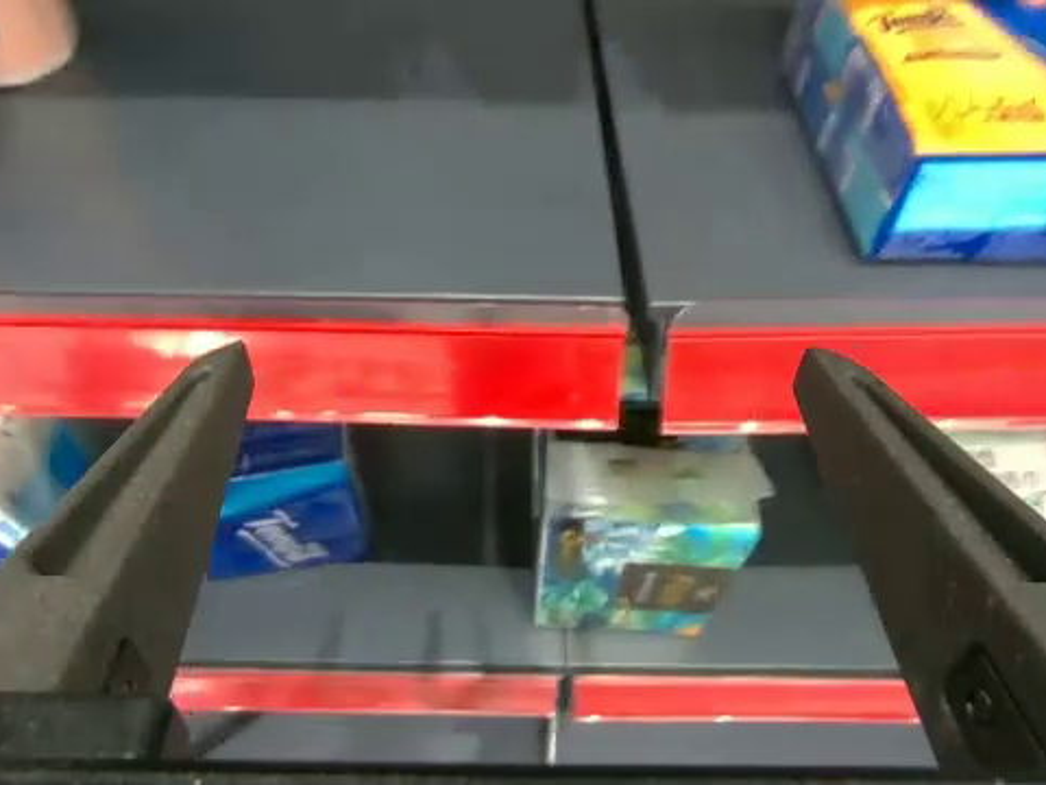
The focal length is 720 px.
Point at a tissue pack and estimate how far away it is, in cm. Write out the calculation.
Location: (650, 511)
Edge pixels: (543, 530), (756, 544)
Size in pixels = √((756 − 543)² + (544 − 530)²) = 213 px
Actual size ≈ 13.4 cm
Depth = focal length × actual size / size in pixels = 720 × 13.4 / 213 = 45.3 cm
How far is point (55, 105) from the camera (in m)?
0.342
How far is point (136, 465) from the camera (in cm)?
9.3
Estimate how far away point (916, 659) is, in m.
0.091
